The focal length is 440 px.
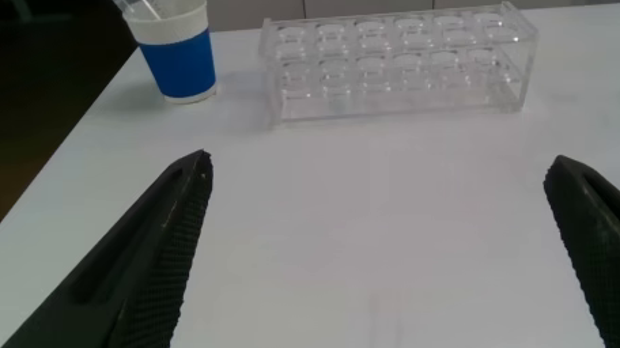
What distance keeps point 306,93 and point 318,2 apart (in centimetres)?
106.6

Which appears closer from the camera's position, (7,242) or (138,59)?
(7,242)

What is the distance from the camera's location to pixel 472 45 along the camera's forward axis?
374mm

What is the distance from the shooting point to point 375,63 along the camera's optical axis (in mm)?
388

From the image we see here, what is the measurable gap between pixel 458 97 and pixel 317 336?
267mm

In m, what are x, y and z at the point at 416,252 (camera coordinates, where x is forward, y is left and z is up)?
(0.284, -0.070, -0.051)

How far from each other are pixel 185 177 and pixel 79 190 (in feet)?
1.046

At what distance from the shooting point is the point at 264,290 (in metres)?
0.276

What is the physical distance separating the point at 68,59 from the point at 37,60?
0.186 m

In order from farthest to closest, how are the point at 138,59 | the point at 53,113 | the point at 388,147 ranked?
the point at 53,113 > the point at 138,59 > the point at 388,147

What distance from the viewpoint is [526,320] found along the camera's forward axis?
0.778 ft

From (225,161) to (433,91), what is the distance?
19.9cm

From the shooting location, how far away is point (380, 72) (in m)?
0.393

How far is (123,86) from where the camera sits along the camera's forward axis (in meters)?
0.519

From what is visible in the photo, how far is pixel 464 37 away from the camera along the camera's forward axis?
1.255 ft

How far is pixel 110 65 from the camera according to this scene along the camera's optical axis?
2.408 metres

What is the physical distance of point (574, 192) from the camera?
3.96 inches

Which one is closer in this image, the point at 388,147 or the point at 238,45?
the point at 388,147

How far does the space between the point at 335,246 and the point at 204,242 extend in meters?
0.092

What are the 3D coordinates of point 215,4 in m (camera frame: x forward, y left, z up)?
(1.224, 0.255, 0.461)

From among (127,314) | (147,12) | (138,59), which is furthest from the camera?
(138,59)

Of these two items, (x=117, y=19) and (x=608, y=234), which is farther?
(x=117, y=19)

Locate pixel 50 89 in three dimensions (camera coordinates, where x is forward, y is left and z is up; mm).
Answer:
(2284, 1293, 424)
